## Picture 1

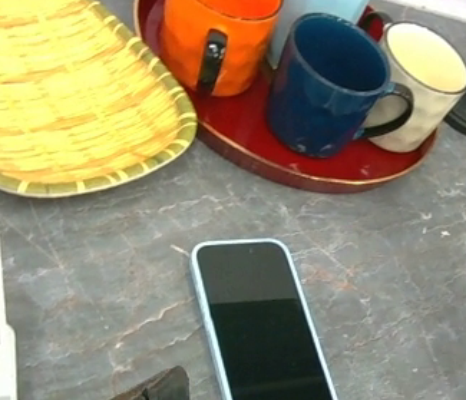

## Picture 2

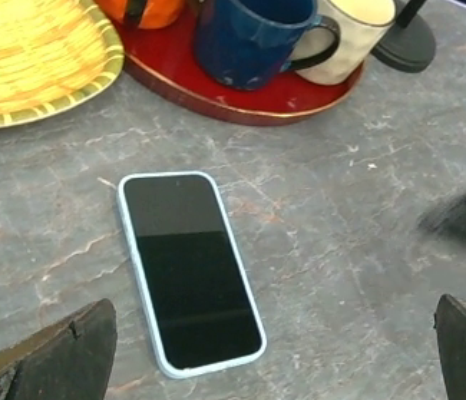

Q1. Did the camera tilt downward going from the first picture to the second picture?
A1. yes

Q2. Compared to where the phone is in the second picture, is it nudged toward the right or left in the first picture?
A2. right

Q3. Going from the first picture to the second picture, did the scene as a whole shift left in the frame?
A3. yes

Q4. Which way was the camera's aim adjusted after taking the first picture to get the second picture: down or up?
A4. down

